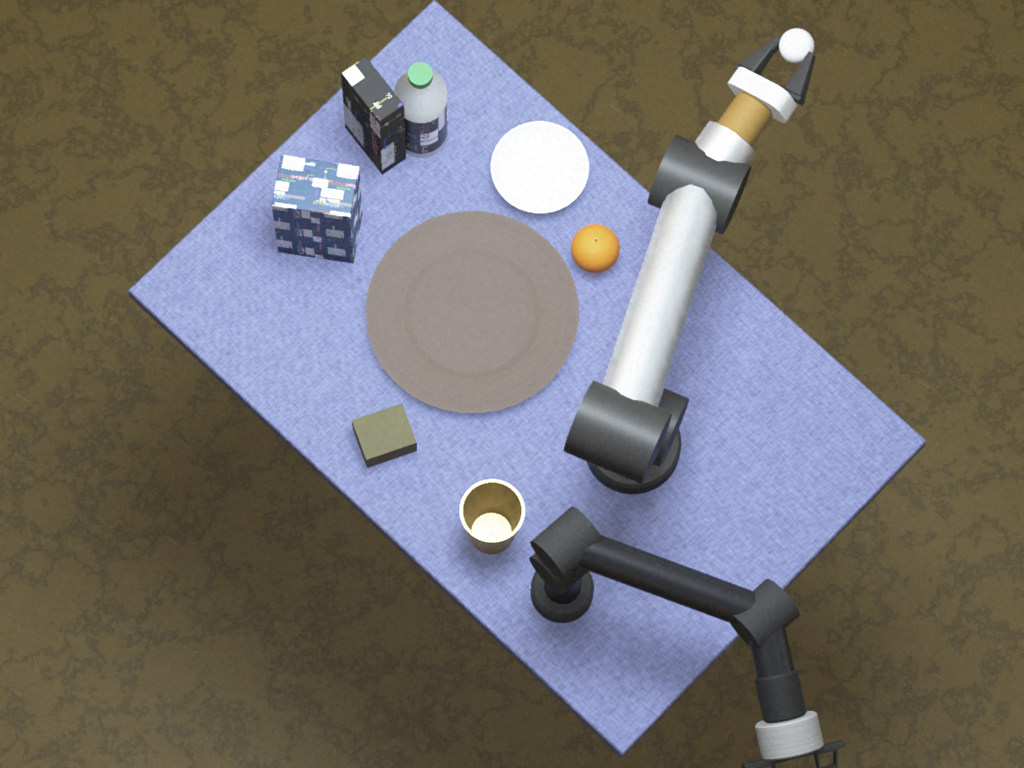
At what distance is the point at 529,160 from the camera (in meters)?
4.795

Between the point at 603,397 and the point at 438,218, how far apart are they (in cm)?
50.9

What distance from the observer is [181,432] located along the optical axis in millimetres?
5617

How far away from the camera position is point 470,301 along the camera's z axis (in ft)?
15.540

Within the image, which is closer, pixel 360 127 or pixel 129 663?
pixel 360 127

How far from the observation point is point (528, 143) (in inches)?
188.91

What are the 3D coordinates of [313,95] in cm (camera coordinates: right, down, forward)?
(-30.5, -44.3, 578.2)

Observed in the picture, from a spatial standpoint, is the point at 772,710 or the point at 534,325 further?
the point at 534,325

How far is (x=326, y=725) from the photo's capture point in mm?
5486

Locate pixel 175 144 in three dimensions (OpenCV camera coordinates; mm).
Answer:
(-514, -366, 5754)

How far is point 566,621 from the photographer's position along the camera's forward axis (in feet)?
15.115

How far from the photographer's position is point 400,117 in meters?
4.650

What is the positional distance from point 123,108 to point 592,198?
1222mm

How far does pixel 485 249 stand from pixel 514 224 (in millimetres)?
49

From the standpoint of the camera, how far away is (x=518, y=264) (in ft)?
15.582

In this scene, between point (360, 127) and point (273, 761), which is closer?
point (360, 127)

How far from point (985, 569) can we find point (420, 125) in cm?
134.0
